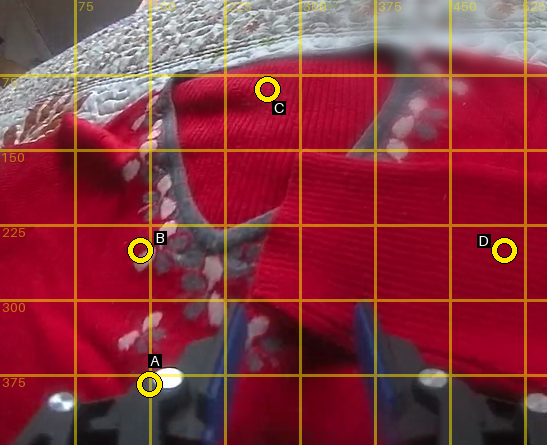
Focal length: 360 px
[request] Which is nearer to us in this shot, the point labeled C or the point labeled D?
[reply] point labeled D
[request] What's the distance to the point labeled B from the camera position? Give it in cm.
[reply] 19.3
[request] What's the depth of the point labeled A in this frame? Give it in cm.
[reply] 7.6
